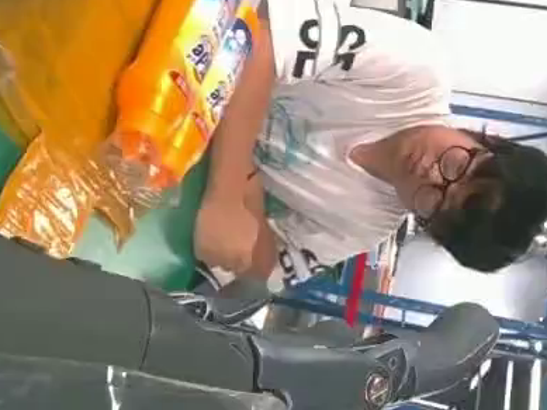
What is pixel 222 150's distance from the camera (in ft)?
3.13

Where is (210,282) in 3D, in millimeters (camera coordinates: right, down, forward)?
(-96, 122, 984)

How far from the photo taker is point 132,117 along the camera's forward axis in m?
0.63

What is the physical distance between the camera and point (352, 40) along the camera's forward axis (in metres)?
0.95

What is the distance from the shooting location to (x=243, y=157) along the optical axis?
3.186 feet

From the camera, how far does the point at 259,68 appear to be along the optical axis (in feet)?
3.06

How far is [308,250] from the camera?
47.86 inches

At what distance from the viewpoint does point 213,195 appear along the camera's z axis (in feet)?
3.17

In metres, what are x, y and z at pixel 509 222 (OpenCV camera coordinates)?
(0.334, 0.025, 0.829)

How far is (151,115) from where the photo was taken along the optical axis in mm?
629

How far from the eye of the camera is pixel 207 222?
38.24 inches
